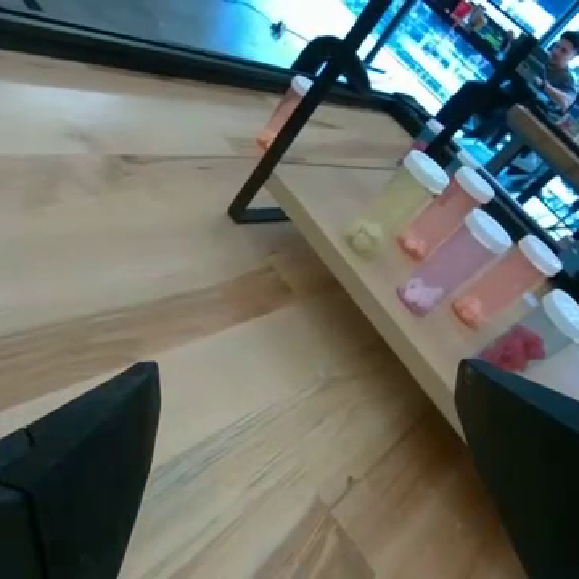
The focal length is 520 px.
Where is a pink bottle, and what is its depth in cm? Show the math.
Position in the image: (478, 242)
Endpoints: (409, 310), (497, 222)
Size in the image = √((497 - 409)² + (310 - 222)²) = 124 px
True size ≈ 6.5 cm
Depth = focal length · true size / size in the image = 520 · 6.5 / 124 = 27.3 cm
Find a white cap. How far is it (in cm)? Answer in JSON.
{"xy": [565, 312], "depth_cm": 24.6}
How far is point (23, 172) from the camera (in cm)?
25.9
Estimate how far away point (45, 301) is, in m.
0.22
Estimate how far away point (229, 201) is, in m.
0.35
